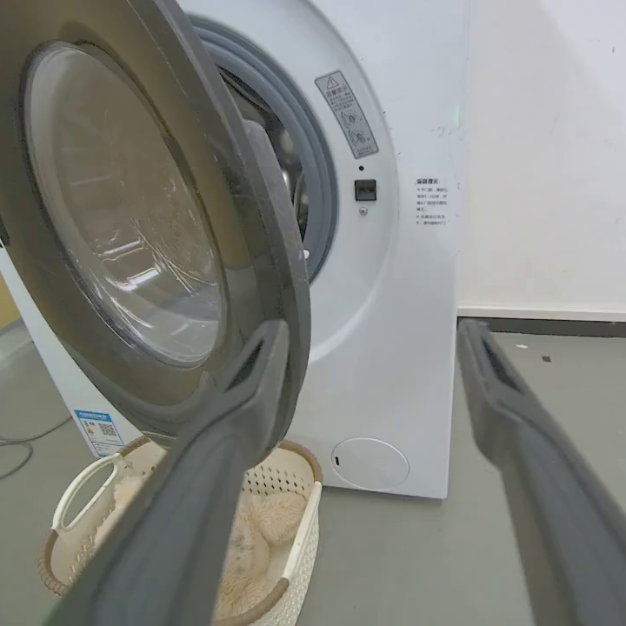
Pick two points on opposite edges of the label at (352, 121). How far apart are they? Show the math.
Real span ≈ 8.1 cm
Opposite edges: (327, 74), (369, 153)
Apparent span = √((369 - 327)² + (153 - 74)²) = 89 px
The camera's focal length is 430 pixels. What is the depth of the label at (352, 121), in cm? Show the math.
Depth = focal length · real span / apparent span = 430 · 8.1 / 89 = 39.1 cm
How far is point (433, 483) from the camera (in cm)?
61.8
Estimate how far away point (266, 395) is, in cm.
9.2
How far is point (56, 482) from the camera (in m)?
0.745
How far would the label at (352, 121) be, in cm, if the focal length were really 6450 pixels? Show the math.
Depth = focal length · real span / apparent span = 6450 · 8.1 / 89 = 587.0 cm
